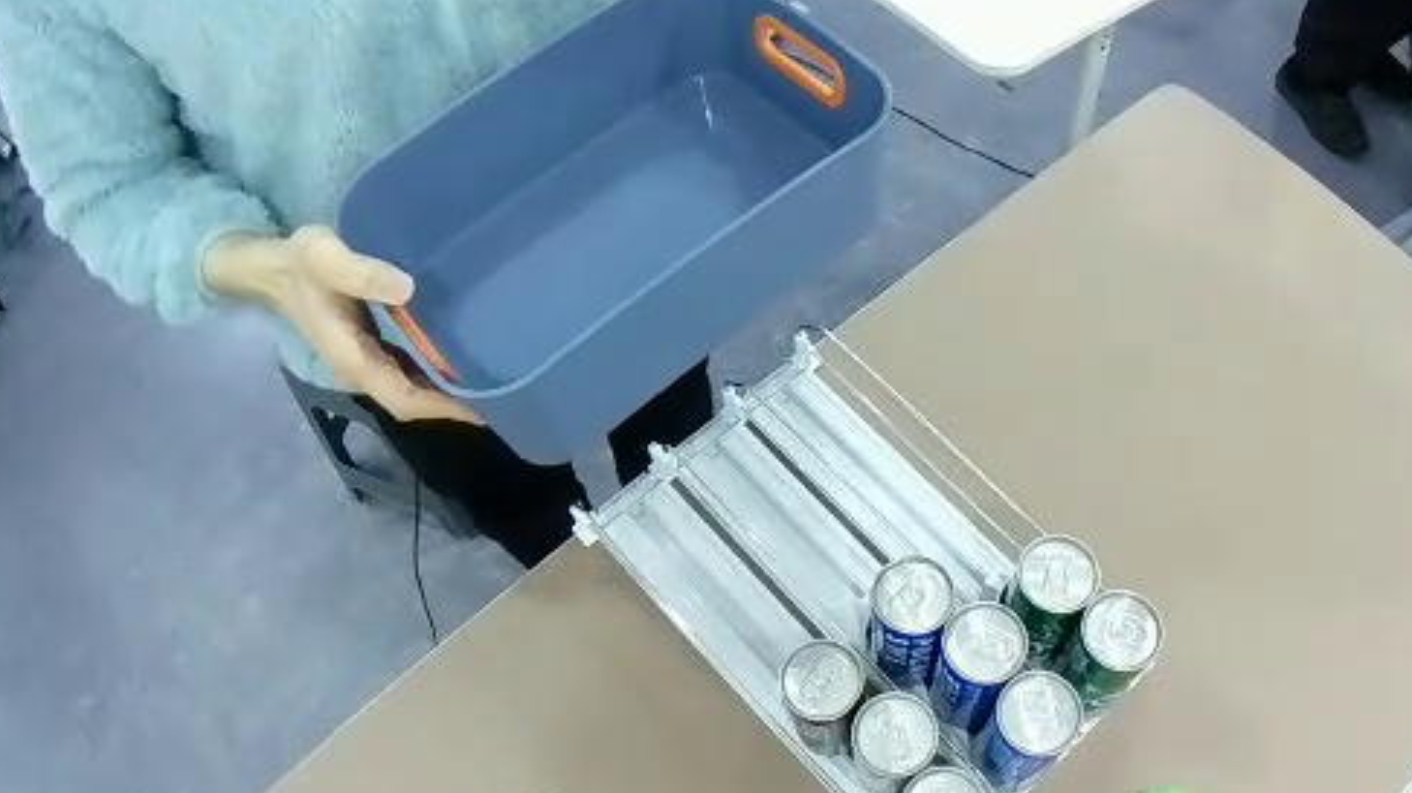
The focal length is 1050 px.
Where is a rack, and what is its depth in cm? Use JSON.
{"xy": [759, 533], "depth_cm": 79.4}
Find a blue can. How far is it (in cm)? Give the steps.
Pixel: (983, 640)
Edges: (942, 643), (1004, 685)
Size in pixels = sqrt((1004 - 942)**2 + (685 - 643)**2) = 75 px
Real size ~ 4.5 cm
Depth = focal length * real size / size in pixels = 1050 * 4.5 / 75 = 63.0 cm
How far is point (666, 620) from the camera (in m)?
0.769
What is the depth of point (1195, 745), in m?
0.730
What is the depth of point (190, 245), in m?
0.536
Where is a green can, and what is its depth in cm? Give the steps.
Pixel: (1056, 576)
Edges: (1011, 581), (1079, 615)
Size in pixels = sqrt((1079 - 1011)**2 + (615 - 581)**2) = 76 px
Real size ~ 4.7 cm
Depth = focal length * real size / size in pixels = 1050 * 4.7 / 76 = 64.9 cm
